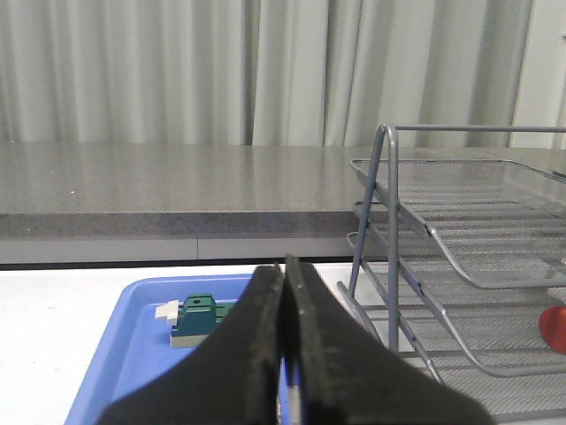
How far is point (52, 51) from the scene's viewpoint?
121.6cm

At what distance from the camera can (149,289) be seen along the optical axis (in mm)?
598

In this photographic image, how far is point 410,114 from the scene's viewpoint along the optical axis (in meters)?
1.333

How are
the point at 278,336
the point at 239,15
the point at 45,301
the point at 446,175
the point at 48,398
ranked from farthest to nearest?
the point at 239,15
the point at 446,175
the point at 45,301
the point at 48,398
the point at 278,336

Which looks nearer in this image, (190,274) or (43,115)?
(190,274)

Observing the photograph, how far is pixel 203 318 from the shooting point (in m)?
0.506

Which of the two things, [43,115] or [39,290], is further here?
[43,115]

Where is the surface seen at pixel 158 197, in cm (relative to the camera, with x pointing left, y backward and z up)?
(22.1, -76.7, -0.9)

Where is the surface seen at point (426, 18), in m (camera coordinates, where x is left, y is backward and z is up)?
(-0.409, -1.252, 0.500)

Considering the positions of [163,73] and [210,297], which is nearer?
[210,297]

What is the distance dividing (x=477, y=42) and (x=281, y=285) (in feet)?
4.520

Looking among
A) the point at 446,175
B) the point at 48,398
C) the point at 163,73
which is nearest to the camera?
the point at 48,398

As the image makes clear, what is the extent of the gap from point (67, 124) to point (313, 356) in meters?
1.373

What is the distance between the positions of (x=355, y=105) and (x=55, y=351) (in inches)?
40.57

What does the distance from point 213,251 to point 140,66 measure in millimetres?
725

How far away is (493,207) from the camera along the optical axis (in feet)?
1.923

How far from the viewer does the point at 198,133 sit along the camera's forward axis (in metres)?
1.289

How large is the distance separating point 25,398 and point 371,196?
16.79 inches

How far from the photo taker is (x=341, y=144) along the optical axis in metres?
1.337

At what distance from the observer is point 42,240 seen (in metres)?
0.683

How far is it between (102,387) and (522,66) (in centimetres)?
139.4

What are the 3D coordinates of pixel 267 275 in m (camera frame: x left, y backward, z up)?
(0.004, -0.109, -0.021)

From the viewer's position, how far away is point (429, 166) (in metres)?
0.670
